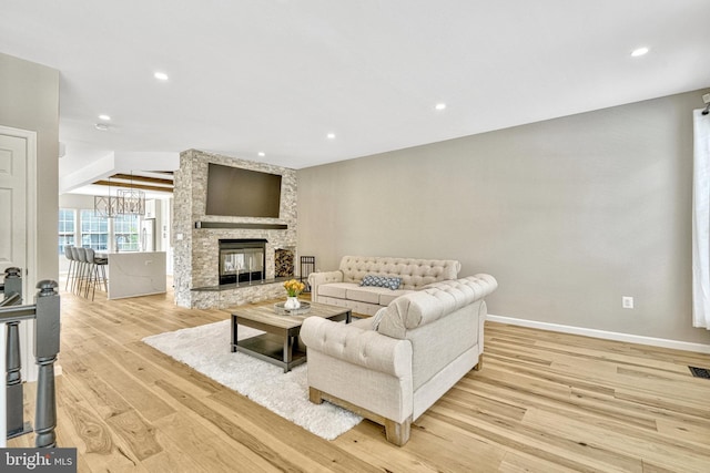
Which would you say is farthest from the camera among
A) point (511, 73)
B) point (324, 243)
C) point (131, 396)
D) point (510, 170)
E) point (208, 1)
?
point (324, 243)

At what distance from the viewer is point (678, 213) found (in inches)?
139

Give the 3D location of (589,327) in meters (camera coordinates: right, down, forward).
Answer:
(2.89, 1.12, 3.99)

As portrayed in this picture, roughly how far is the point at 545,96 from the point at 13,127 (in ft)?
16.6

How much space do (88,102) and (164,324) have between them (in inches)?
116

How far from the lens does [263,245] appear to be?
22.4 ft

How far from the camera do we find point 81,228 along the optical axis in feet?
35.1

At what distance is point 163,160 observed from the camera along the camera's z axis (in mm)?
5926

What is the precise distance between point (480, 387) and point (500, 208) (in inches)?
107

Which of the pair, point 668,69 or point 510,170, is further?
point 510,170

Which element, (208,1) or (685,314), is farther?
(685,314)

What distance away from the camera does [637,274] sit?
372cm

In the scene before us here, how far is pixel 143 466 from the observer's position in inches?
70.2

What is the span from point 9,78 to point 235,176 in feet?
11.5

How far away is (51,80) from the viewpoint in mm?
2936

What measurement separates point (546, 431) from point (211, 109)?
175 inches

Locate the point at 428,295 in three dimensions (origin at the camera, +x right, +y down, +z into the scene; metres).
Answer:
(0.49, 0.39, 2.14)

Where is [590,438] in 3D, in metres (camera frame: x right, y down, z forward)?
(1.49, 1.27, 2.04)

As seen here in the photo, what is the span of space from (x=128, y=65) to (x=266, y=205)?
3.98 metres

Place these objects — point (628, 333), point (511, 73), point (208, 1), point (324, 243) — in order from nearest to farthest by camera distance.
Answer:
point (208, 1) < point (511, 73) < point (628, 333) < point (324, 243)

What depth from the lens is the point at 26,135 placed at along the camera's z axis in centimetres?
281

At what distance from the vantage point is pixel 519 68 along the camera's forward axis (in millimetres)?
2918

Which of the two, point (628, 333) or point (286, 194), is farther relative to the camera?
point (286, 194)
